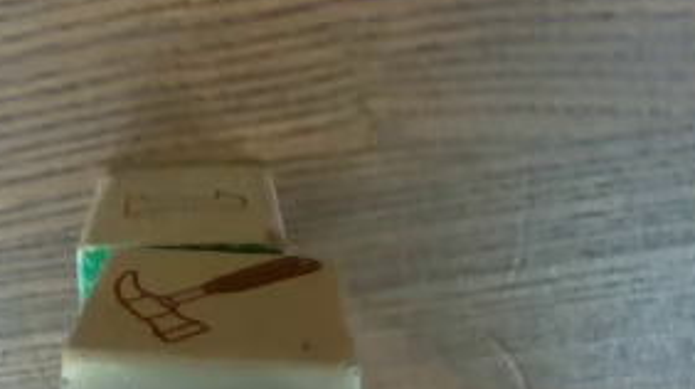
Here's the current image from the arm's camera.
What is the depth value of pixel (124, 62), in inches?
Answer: That's 5.0 in.
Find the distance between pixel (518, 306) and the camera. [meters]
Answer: 0.160 m, roughly.
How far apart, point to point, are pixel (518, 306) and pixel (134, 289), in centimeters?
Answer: Roughly 8.7 cm.
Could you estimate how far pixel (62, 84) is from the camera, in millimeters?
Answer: About 128 mm.
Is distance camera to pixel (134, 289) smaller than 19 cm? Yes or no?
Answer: Yes.
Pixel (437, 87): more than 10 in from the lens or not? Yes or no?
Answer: No.
